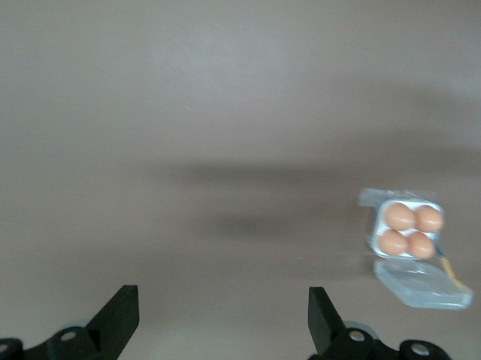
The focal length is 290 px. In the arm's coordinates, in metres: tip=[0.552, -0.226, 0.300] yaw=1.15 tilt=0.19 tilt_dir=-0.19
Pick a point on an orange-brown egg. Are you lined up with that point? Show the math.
Orange-brown egg: at (391, 243)
Going straight down, the gripper lands at: (227, 170)
Error right in the image ≈ 0.253 m
Error up in the image ≈ -0.113 m
Image right, in the arm's axes = (cos(yaw), sin(yaw)) = (cos(1.15), sin(1.15)) = (0.408, 0.913)
Image up, in the arm's axes = (-sin(yaw), cos(yaw)) = (-0.913, 0.408)
Move = error right × image right + error up × image up = 0.253 × (0.408, 0.913) + (-0.113) × (-0.913, 0.408) = (0.206, 0.185) m
Goal = tip + move = (0.552, -0.226) + (0.206, 0.185) = (0.758, -0.041) m
Distance to move = √(0.206² + 0.185²) = 0.277 m
Lined up (within 0.02 m)? 0.277 ≥ 0.02, so no
